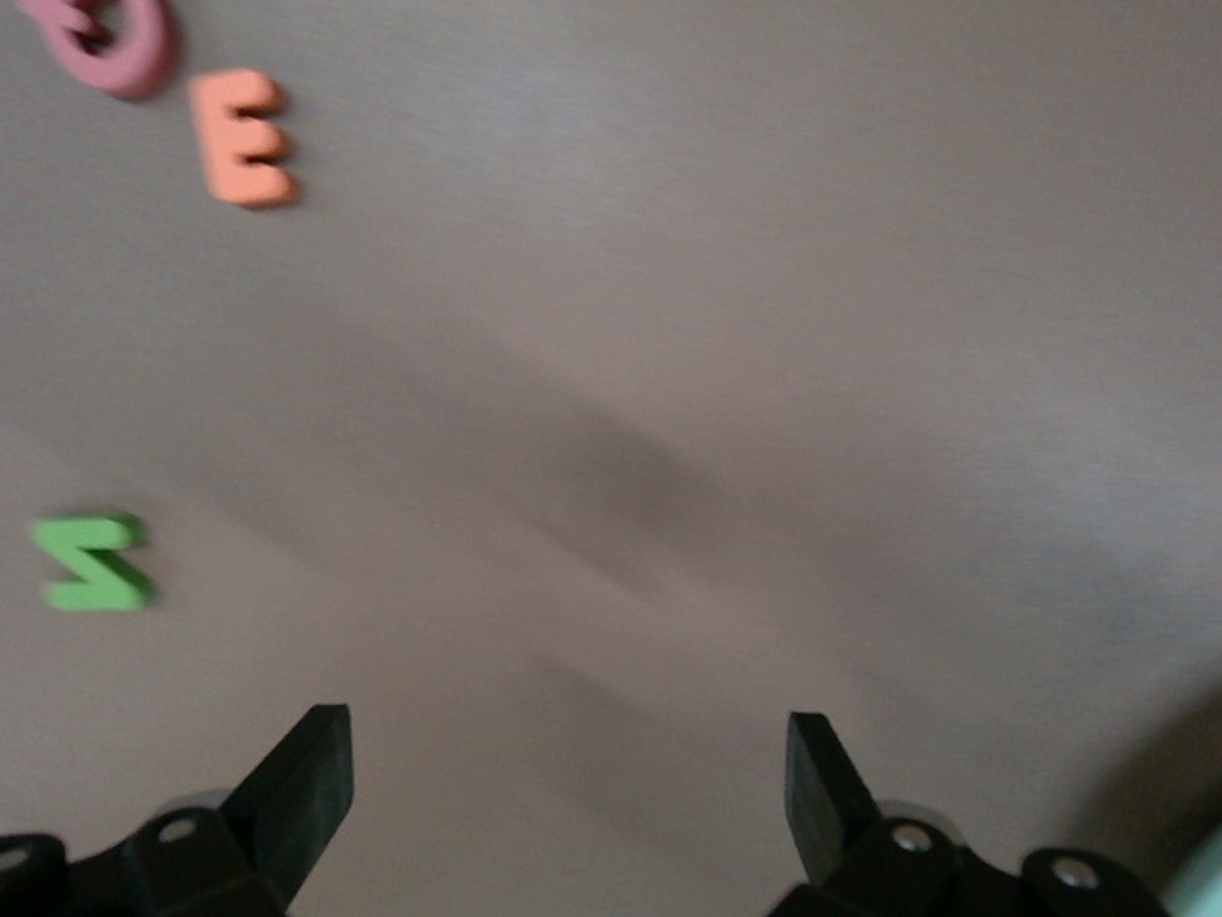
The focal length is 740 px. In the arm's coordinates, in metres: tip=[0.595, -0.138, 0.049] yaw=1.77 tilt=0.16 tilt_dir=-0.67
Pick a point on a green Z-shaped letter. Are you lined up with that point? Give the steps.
Green Z-shaped letter: pixel (83, 543)
Going straight down, the gripper lands at: (604, 641)
Offset right in the picture ≈ -0.161 m
Offset up in the picture ≈ 0.030 m
Picture right, in the arm's axes = (cos(yaw), sin(yaw)) = (cos(1.77), sin(1.77)) = (-0.198, 0.980)
Picture up, in the arm's axes = (-sin(yaw), cos(yaw)) = (-0.980, -0.198)
Move = offset right × picture right + offset up × picture up = -0.161 × (-0.198, 0.980) + 0.030 × (-0.980, -0.198) = (0.002, -0.164) m
New position = tip + move = (0.595, -0.138) + (0.002, -0.164) = (0.597, -0.302) m
Distance to move = √(0.002² + (-0.164)²) = 0.164 m
Lined up (within 0.02 m)? 0.164 ≥ 0.02, so no
